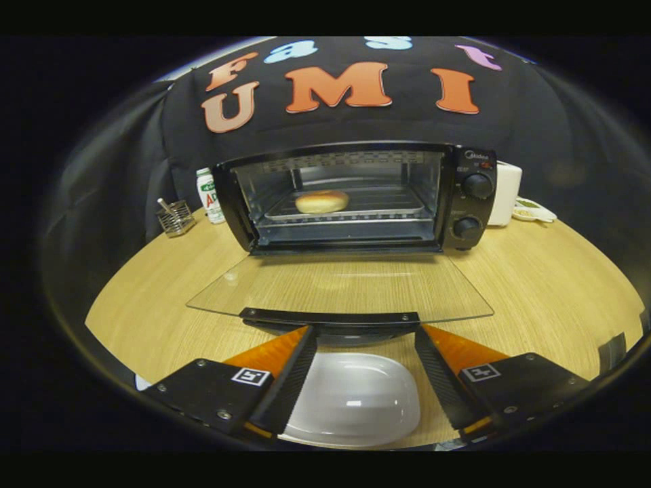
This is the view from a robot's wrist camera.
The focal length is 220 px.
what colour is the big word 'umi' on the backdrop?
the letters of 'umi' are orange.

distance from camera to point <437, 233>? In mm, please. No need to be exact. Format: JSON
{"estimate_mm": 260}

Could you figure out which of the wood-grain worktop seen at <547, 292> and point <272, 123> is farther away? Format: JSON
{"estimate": "point <272, 123>"}

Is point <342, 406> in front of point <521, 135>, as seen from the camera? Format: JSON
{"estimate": true}

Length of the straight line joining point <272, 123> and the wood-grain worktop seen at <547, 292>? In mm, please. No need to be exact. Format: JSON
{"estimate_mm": 953}

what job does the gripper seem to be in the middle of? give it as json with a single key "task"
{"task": "taking the bread out of the toaster oven, or putting it in"}

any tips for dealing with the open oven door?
hold it by the handle and don't press down on the glass

